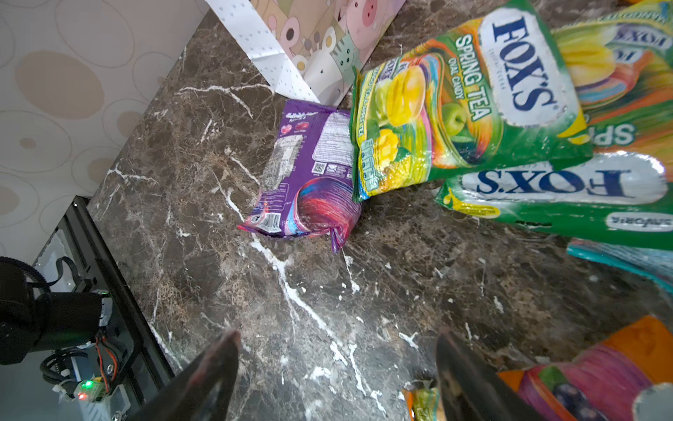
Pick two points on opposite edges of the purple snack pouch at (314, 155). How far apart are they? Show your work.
True size: about 13.7 cm
Edges: (295, 236), (327, 106)
Size in the image = sqrt((327 - 295)^2 + (236 - 106)^2) = 134 px
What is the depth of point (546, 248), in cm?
16.3
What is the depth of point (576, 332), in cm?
14.6
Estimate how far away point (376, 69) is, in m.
0.220
